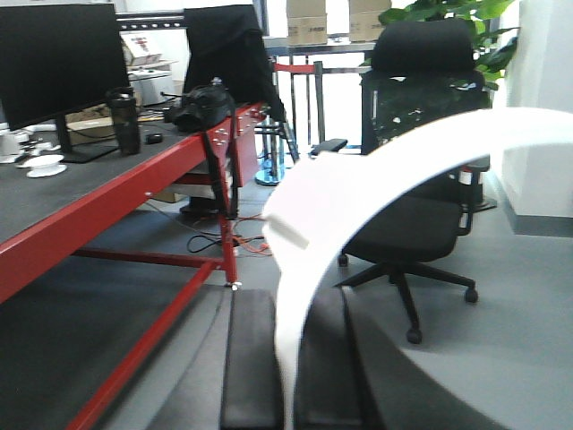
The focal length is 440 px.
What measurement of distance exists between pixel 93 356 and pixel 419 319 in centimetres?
121.5

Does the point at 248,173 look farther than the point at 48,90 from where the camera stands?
Yes

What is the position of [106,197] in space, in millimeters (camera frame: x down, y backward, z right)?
(-8, -1152, -463)

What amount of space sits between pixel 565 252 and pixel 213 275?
5.179 ft

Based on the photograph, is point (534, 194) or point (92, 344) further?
point (534, 194)

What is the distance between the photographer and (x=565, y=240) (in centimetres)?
205.9

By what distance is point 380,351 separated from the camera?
8.0 cm

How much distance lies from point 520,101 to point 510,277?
34.81 inches

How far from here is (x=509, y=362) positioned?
4.736 feet

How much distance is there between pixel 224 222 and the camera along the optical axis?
1815 mm

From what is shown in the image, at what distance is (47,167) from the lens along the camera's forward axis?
1.312m

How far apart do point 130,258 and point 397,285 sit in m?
1.181

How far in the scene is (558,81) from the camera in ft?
6.076

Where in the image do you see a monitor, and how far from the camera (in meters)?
(62,62), 1.332 meters

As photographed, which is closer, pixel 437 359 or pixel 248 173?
pixel 437 359

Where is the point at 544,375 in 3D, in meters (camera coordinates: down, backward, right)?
(0.544, -1.383, 0.807)

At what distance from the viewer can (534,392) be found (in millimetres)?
1330

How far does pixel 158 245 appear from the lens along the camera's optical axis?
2.328 metres
